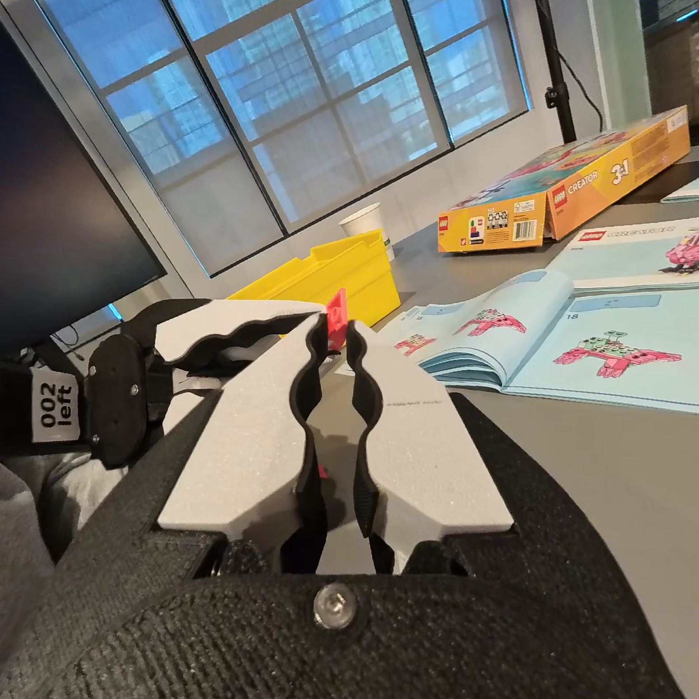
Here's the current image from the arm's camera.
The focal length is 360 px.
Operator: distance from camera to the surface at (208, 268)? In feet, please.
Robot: 9.5 feet
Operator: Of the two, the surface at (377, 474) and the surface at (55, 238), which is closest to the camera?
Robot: The surface at (377, 474)
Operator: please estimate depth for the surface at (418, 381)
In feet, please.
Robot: 0.3 feet
